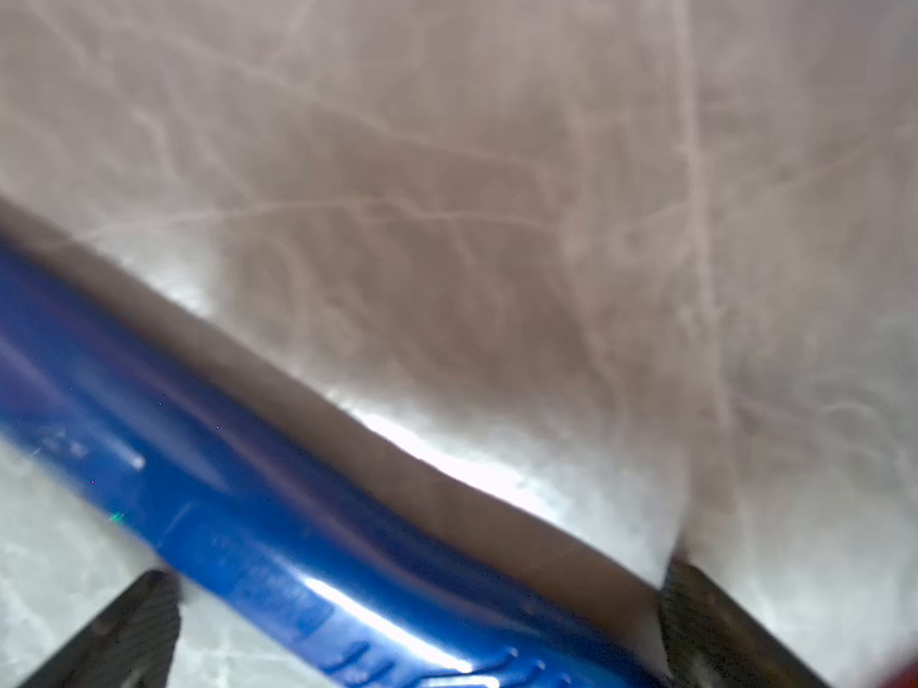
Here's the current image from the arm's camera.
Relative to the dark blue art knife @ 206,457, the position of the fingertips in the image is lower.
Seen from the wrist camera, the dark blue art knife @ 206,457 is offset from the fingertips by 32mm left.
